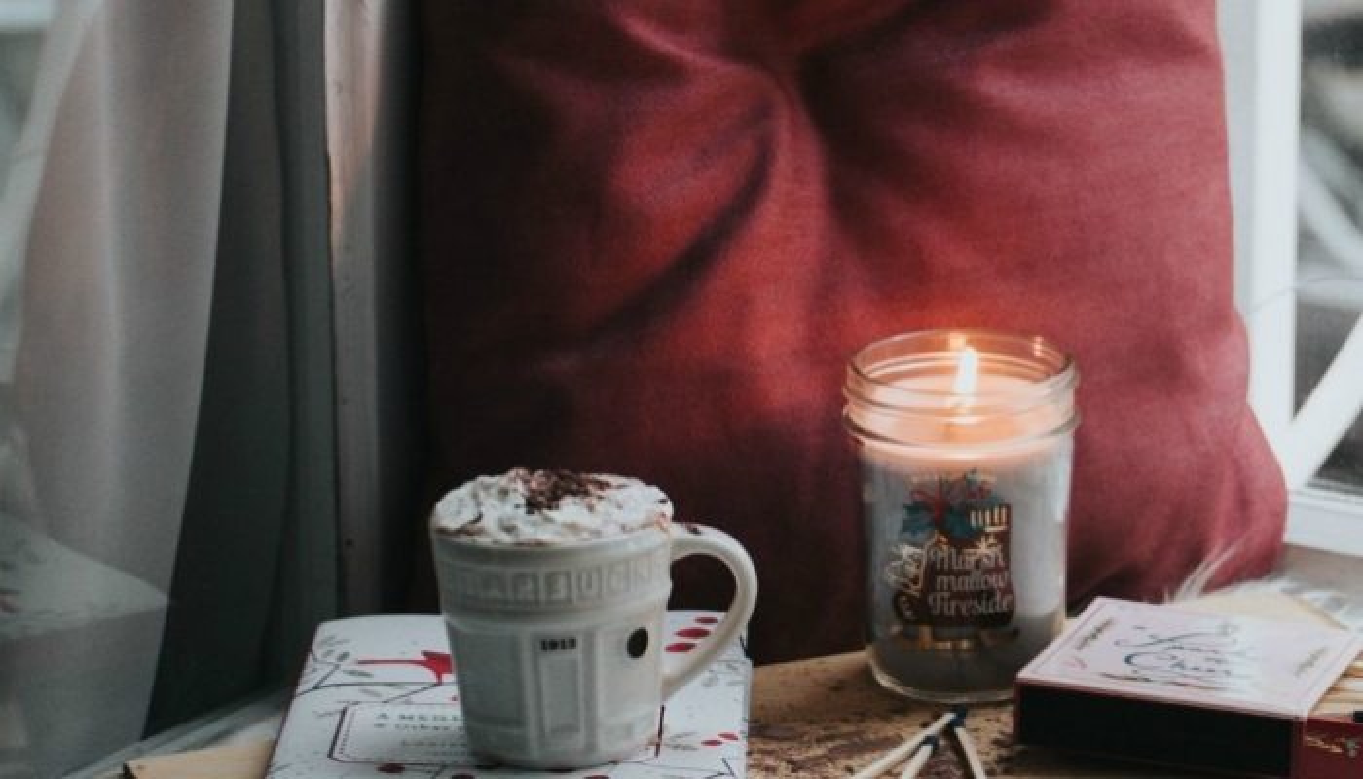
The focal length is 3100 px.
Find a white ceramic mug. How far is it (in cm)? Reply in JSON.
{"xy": [573, 639], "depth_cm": 94.4}
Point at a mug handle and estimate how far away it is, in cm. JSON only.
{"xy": [735, 612], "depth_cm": 98.8}
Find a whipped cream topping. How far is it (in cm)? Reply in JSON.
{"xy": [550, 507], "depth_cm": 94.8}
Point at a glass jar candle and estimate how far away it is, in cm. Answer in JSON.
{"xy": [960, 507], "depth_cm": 102.8}
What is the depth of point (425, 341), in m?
1.145
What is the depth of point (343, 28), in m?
1.094
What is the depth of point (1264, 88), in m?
1.223
